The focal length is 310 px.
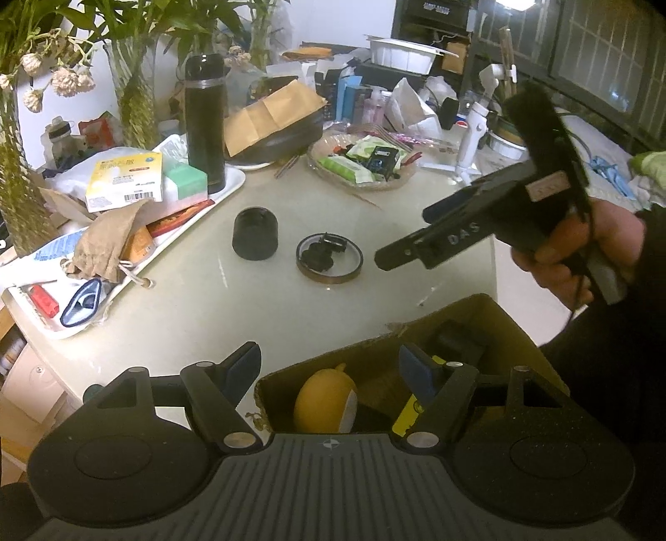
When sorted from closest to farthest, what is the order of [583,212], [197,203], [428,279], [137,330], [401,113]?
[583,212] → [137,330] → [428,279] → [197,203] → [401,113]

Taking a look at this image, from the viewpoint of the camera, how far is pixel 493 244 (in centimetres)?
49.4

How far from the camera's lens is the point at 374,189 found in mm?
562

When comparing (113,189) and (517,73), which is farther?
(517,73)

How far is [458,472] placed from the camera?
4.8 cm

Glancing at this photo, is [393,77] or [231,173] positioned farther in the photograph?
[393,77]

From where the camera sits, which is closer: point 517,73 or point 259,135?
point 259,135

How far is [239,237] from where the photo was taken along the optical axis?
35.8 cm

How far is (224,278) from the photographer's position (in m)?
0.365

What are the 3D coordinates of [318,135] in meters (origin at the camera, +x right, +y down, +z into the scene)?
(-0.026, -0.314, 0.633)

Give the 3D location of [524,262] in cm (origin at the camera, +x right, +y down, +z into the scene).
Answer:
(15.7, -1.2, 21.5)

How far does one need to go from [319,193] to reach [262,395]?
406 mm

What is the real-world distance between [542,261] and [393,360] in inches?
6.25

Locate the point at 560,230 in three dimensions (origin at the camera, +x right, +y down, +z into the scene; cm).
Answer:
(16.2, -3.3, 17.2)

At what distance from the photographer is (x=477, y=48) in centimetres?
101.5

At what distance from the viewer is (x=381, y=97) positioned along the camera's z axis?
28.75 inches

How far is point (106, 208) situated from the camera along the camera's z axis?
323 mm

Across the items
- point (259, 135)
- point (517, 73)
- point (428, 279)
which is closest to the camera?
point (428, 279)

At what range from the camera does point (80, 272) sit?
10.39 inches

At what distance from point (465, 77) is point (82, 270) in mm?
1542

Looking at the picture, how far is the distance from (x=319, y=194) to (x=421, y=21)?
3.969ft

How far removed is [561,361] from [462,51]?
141.0 centimetres

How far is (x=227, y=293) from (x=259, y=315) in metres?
0.051
